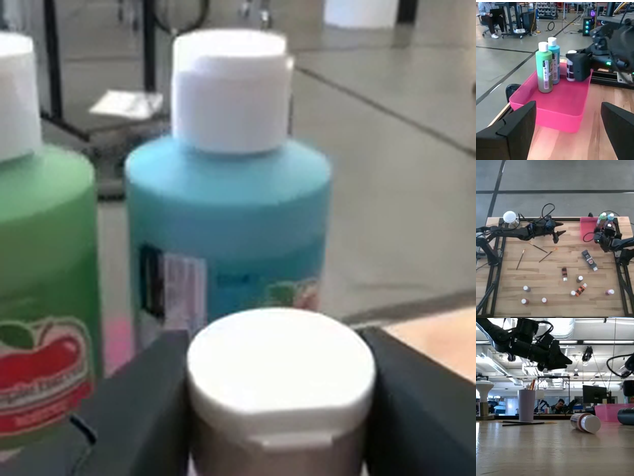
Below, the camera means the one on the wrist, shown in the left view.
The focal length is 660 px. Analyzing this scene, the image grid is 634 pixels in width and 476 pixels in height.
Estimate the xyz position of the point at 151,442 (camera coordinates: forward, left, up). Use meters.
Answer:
(0.071, 0.009, -0.022)

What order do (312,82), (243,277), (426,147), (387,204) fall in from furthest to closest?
(312,82)
(426,147)
(387,204)
(243,277)

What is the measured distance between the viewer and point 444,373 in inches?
3.40

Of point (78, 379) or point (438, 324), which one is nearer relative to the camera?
point (78, 379)

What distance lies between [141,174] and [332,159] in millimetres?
2889

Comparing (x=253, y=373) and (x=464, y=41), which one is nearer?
(x=253, y=373)

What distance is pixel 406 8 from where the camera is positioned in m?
6.036

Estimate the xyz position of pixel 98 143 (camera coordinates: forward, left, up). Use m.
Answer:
(2.923, 0.617, 0.418)

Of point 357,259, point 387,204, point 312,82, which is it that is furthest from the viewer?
point 312,82

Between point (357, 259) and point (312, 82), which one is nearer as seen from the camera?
point (357, 259)

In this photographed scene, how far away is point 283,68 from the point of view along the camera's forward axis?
143 millimetres

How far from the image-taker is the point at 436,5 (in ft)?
20.433

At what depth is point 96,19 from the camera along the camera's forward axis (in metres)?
5.153

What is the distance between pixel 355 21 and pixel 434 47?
85.3cm

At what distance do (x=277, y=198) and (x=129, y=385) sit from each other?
7.0 centimetres

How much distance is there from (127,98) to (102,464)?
319.4 cm

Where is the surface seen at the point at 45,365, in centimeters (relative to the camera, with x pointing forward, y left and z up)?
(14.6, 4.3, -2.8)

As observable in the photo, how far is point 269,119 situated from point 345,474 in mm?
81

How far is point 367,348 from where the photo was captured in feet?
0.315

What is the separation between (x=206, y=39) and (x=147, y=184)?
36 millimetres

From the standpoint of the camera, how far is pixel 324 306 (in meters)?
1.923

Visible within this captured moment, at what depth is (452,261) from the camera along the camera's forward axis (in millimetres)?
2184

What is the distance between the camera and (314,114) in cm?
358.6
